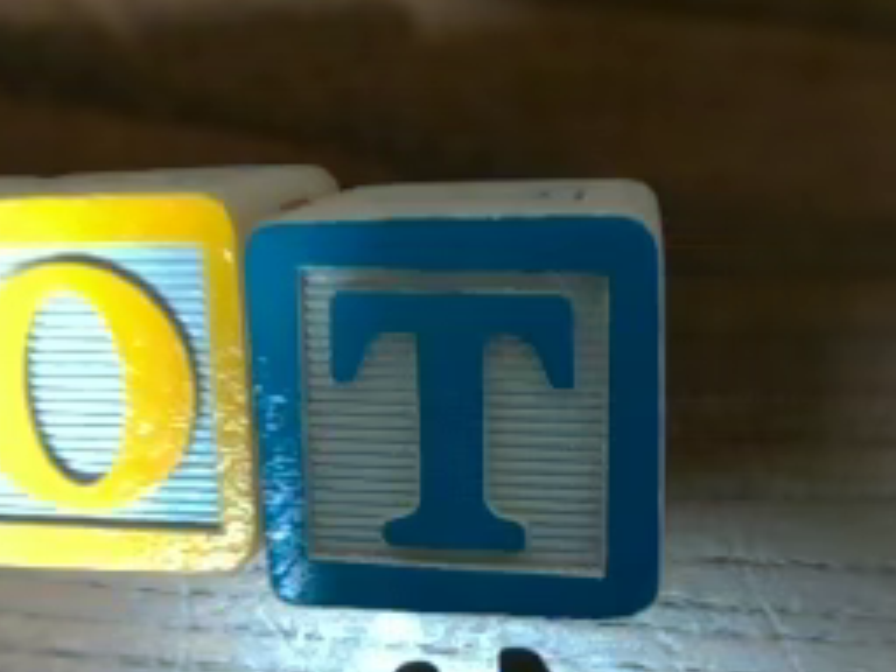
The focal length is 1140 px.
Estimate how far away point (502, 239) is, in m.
0.079
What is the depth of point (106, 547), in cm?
9.0
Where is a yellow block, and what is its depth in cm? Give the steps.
Position in the image: (64, 299)
Edge pixels: (56, 196), (78, 566)
Span in the image = √((78 − 56)² + (566 − 196)²) = 371 px
Actual span ≈ 3.0 cm
Depth = focal length × actual span / span in the image = 1140 × 3.0 / 371 = 9.2 cm
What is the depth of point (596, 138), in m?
0.107
